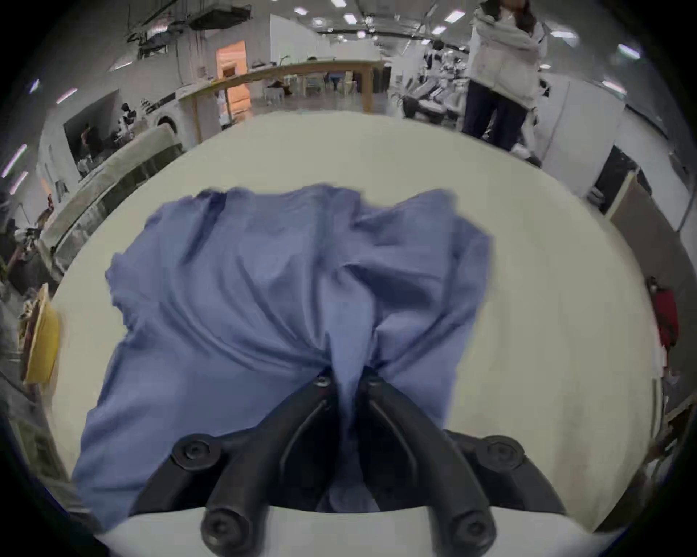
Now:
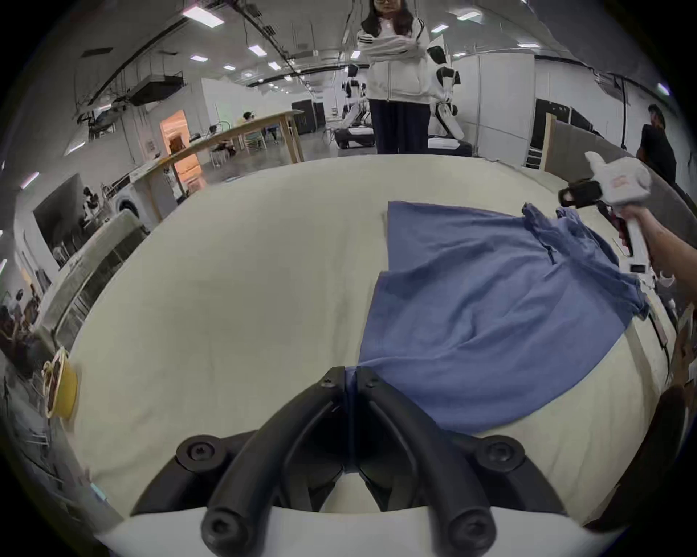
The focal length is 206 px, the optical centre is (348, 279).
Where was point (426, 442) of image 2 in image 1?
on the gripper
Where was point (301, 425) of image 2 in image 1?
on the gripper
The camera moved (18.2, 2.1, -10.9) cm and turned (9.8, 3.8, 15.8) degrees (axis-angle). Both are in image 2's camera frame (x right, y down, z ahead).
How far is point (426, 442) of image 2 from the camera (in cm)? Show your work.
In image 1: it moves with the camera, so can't triangulate
Estimated depth: about 5.2 cm
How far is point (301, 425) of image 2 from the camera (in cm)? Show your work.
In image 1: it moves with the camera, so can't triangulate
Estimated depth: about 6.3 cm
